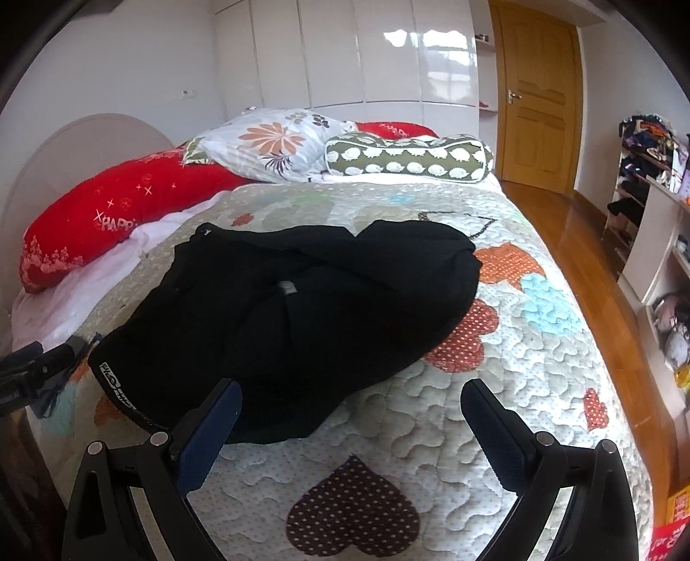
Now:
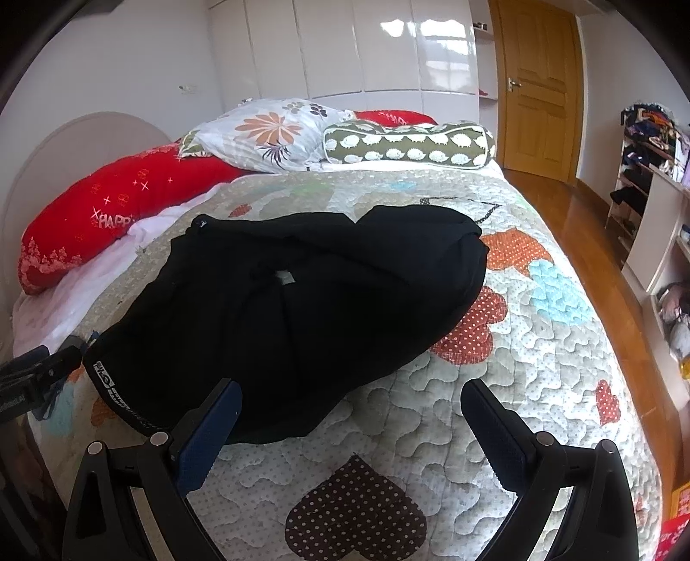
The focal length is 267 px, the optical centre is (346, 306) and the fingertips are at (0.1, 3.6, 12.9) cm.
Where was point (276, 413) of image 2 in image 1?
[279, 415]
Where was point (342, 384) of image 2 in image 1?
[340, 388]
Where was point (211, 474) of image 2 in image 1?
[214, 473]
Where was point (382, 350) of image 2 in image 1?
[379, 358]
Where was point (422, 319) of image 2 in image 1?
[417, 330]
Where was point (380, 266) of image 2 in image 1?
[378, 280]
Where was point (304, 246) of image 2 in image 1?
[305, 257]
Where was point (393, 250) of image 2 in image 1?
[391, 264]
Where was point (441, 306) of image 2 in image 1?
[435, 318]
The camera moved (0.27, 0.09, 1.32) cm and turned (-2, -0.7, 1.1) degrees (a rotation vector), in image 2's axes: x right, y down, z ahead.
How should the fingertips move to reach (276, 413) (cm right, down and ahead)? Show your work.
Same point in image 1: (279, 415)
Lens distortion: small
Without the rotation = (279, 415) rotated by (2, 0.7, -1.1) degrees = (285, 405)
Shift in x = 285 - 276 = 9 px, too small to triangulate
Depth by eye ≈ 16.0 cm
Right of the camera ≈ -4.6 cm
Down from the camera ≈ 7.0 cm
From the fingertips = (right, down, depth) - fingertips = (-4.6, 7.0, 16.0) - (0.1, 3.6, 12.9) = (-4.7, 3.4, 3.1) cm
Between the fingers? no
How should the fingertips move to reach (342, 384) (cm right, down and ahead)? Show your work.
Same point in image 1: (340, 388)
Lens distortion: small
Without the rotation = (340, 388) rotated by (2, 0.7, -1.1) degrees = (345, 378)
Shift in y = 378 - 384 = -6 px, too small to triangulate
Depth by eye ≈ 17.3 cm
Right of the camera ≈ -0.3 cm
Down from the camera ≈ 5.2 cm
From the fingertips = (right, down, depth) - fingertips = (-0.3, 5.2, 17.3) - (0.1, 3.6, 12.9) = (-0.4, 1.6, 4.4) cm
Between the fingers? no
